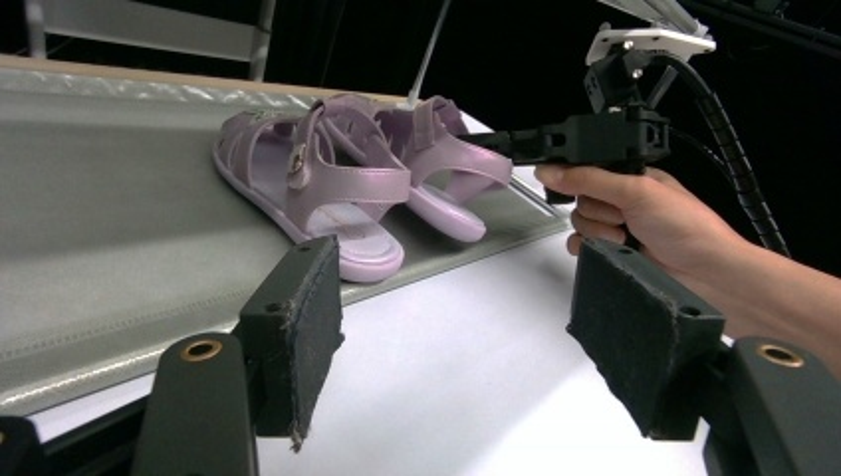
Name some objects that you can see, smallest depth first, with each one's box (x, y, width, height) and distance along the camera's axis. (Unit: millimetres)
1. pink sandal: [325, 93, 187, 149], 271 mm
2. pink sandal: [214, 101, 197, 181], 292 mm
3. gray metal chair: [26, 0, 250, 81], 1369 mm

